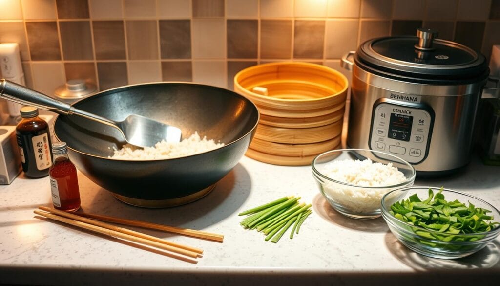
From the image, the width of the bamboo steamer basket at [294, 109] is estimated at 18.4 cm.
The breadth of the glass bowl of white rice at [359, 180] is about 15.4 cm.
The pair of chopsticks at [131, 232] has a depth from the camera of 111.3 cm.
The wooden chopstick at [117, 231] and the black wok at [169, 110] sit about 31.7 cm from each other.
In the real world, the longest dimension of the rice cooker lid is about 21.4 cm.
